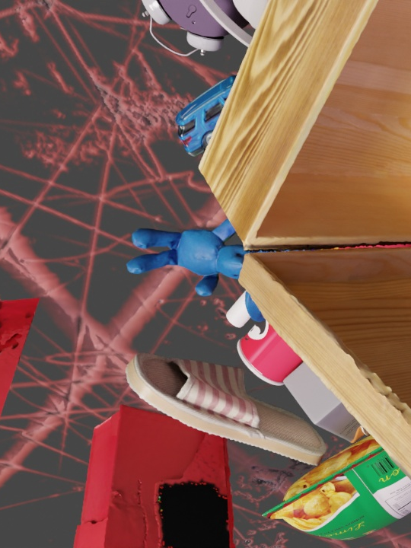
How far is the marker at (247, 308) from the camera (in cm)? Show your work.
Edges: (281, 249), (235, 327)
Physical size across the line of sight ≈ 9.6 cm
Apparent size = √((281 - 235)² + (327 - 249)²) = 91 px
Focal length ≈ 700 px
Distance from the camera = focal length × physical size / apparent size = 700 × 9.6 / 91 = 73.8 cm
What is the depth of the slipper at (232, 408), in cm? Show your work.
Edges: (125, 372), (318, 433)
Physical size across the line of sight ≈ 22.4 cm
Apparent size = √((318 - 125)² + (433 - 372)²) = 202 px
Distance from the camera = focal length × physical size / apparent size = 700 × 22.4 / 202 = 77.6 cm
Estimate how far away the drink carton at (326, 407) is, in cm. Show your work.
Edges: (290, 373), (353, 440)
Physical size across the line of sight ≈ 10.2 cm
Apparent size = √((353 - 290)² + (440 - 373)²) = 92 px
Distance from the camera = focal length × physical size / apparent size = 700 × 10.2 / 92 = 77.6 cm
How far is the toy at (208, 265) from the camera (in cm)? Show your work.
Edges: (132, 234), (264, 320)
Physical size across the line of sight ≈ 15.7 cm
Apparent size = √((264 - 132)² + (320 - 234)²) = 158 px
Distance from the camera = focal length × physical size / apparent size = 700 × 15.7 / 158 = 69.6 cm
